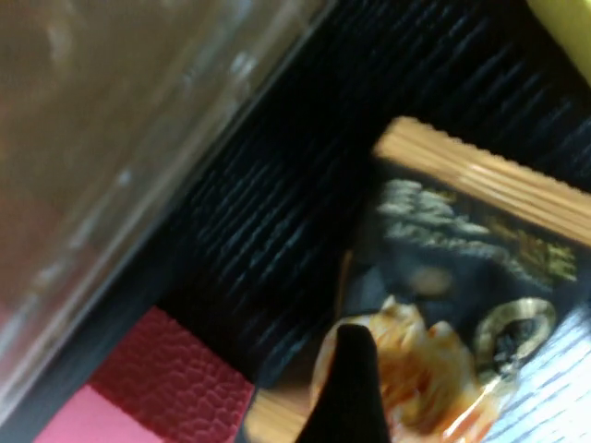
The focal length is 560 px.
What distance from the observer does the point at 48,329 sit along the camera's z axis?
6.52 inches

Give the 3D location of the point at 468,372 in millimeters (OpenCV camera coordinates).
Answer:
(37, 30, 118)

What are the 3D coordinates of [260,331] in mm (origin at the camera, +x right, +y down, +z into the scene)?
(-8, 28, 151)

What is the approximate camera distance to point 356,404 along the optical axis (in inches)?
3.22

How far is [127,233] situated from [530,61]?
0.106 metres

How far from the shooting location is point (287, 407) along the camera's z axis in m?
0.154

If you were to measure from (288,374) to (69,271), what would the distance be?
0.221ft

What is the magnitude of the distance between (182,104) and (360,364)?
3.05 inches

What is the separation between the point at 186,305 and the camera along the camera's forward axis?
0.500 ft

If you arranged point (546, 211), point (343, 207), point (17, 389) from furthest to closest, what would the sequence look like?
point (17, 389) → point (343, 207) → point (546, 211)

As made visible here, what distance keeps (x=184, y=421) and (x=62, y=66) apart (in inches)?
3.53

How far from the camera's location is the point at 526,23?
117 mm

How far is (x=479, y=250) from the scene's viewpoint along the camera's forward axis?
0.380 ft

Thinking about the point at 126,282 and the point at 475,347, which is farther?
the point at 126,282

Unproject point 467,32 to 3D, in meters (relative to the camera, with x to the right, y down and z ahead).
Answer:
(0.037, -0.042, 0.119)

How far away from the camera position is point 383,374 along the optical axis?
0.118 m

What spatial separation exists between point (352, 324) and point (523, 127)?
57 millimetres

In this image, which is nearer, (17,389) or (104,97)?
(104,97)

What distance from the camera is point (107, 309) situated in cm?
15.9

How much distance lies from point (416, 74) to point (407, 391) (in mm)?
69

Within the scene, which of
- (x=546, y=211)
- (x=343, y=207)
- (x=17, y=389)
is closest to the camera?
(x=546, y=211)

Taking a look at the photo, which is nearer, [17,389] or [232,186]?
[232,186]

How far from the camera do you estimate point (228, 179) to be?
0.140 metres
